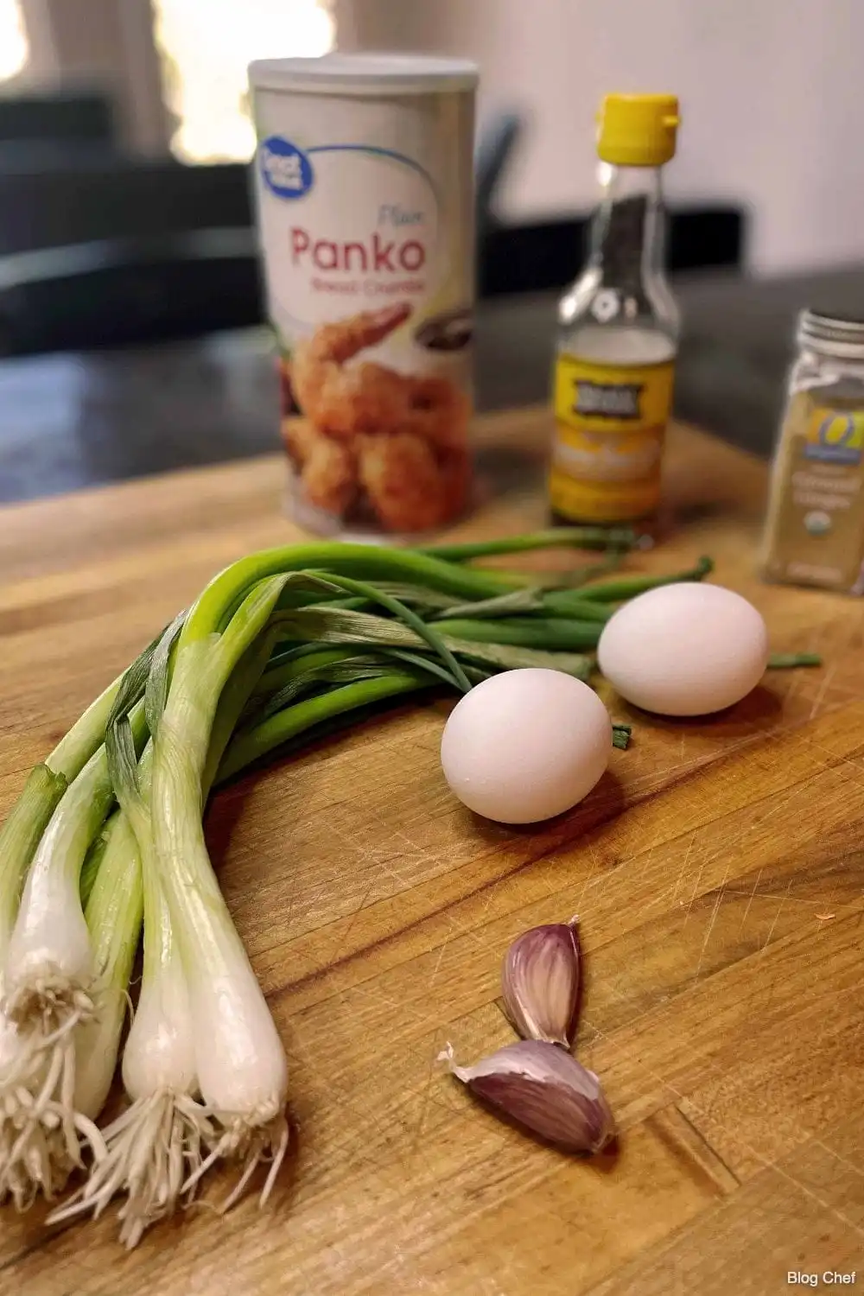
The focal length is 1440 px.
The larger object between the panko breadcrumb container seen at x=370, y=284 and the garlic clove seen at x=543, y=1093 turns out to be the panko breadcrumb container.
Side to side, the width of the panko breadcrumb container seen at x=370, y=284 is about 73 millimetres.
Tip to tip, the white plastic lid seen at x=363, y=74 measures about 77 millimetres.
